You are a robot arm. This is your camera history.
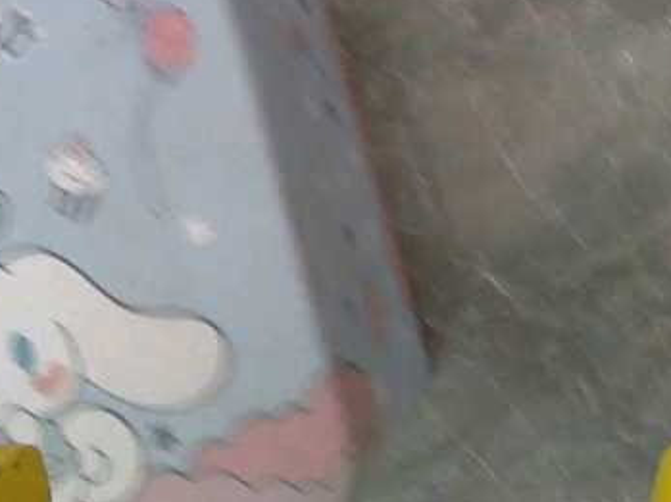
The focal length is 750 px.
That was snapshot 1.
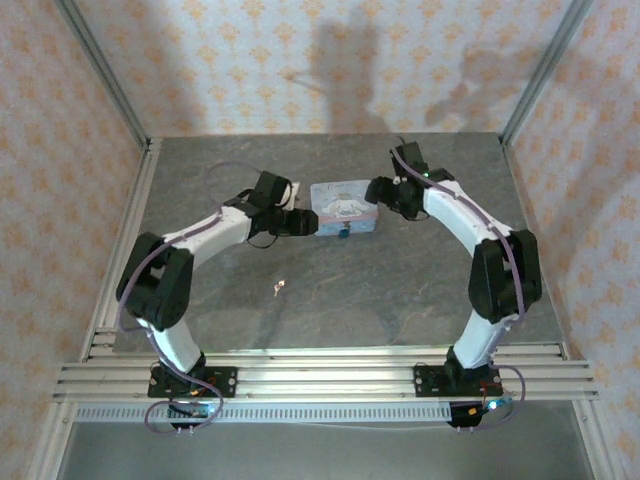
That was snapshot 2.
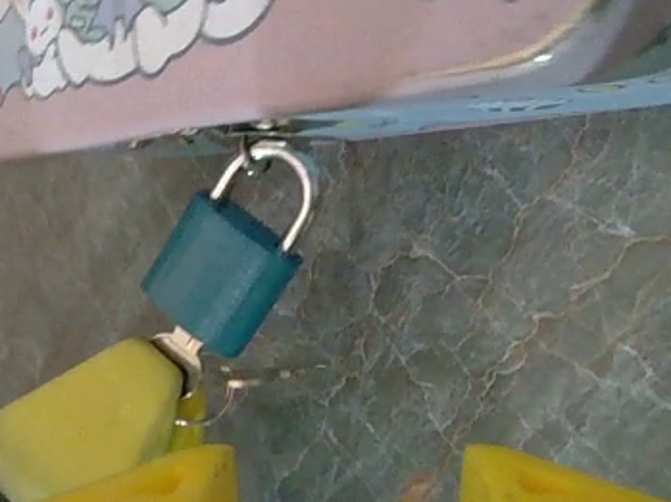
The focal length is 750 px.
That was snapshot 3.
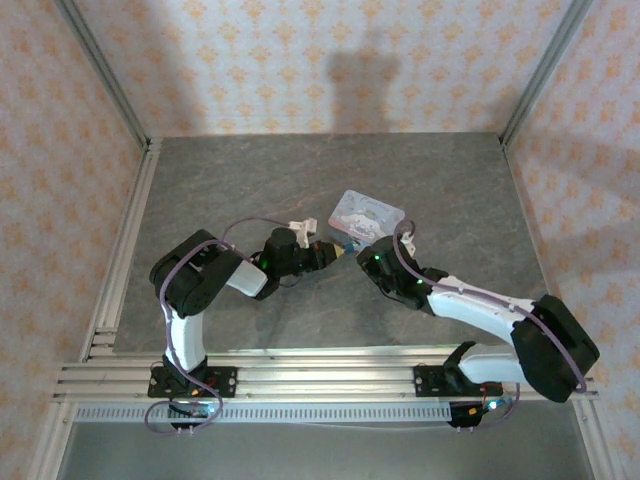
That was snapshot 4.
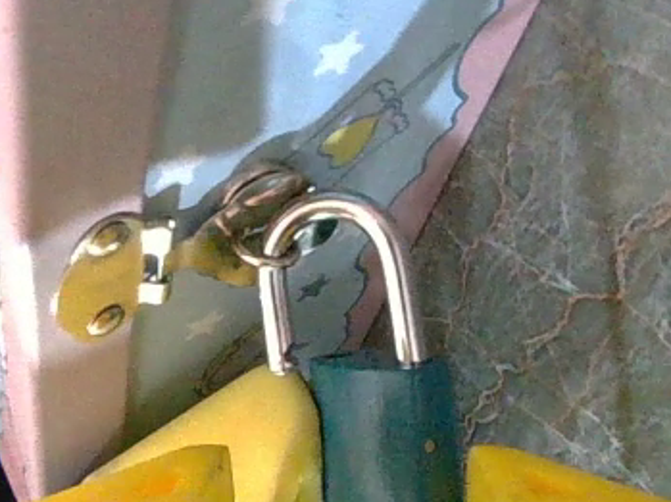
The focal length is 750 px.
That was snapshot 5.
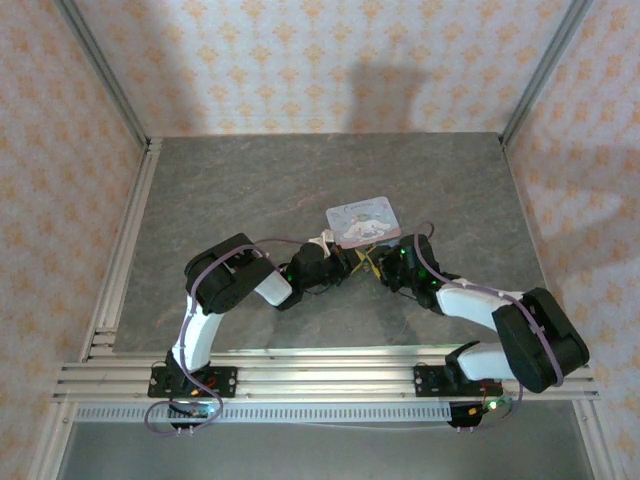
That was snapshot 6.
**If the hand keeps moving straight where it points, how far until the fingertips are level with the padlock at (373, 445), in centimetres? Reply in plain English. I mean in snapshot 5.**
About 0.7 centimeters along the axis.

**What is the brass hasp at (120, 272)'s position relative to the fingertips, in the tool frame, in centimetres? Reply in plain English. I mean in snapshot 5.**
About 2.8 centimeters to the left, 2.4 centimeters up and 1.1 centimeters forward.

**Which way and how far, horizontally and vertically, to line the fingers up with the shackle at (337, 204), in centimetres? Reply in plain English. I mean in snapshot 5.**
0.2 centimeters to the left and 2.9 centimeters up in the gripper's own frame.

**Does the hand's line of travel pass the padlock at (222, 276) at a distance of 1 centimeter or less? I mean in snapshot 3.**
No.

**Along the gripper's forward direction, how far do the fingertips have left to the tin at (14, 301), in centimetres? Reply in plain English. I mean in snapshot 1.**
Looks like 6.4 centimeters.

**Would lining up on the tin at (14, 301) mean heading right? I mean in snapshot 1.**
No.

